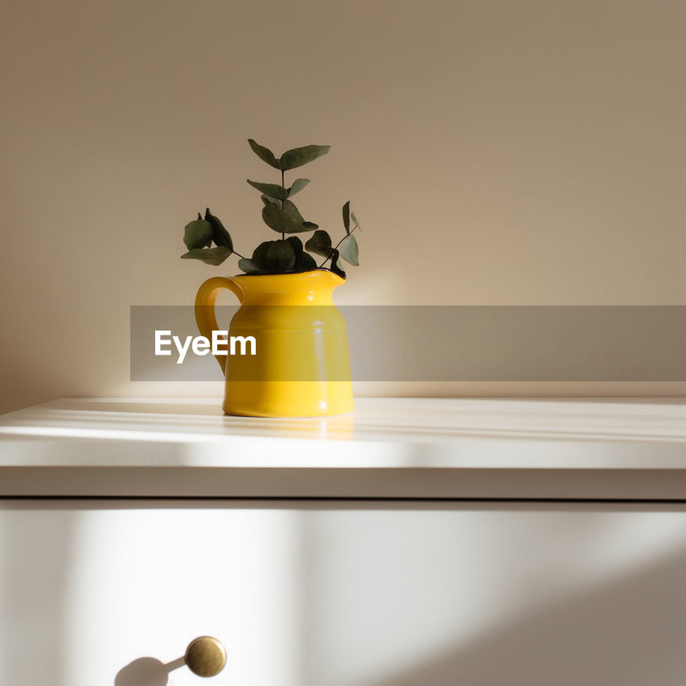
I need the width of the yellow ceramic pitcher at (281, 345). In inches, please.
approx. 5.5 in

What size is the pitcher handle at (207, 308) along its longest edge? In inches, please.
approx. 3.4 in

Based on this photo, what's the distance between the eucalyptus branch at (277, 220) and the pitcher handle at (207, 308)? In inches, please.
approx. 4.7 in

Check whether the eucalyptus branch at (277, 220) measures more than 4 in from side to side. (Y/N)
Y

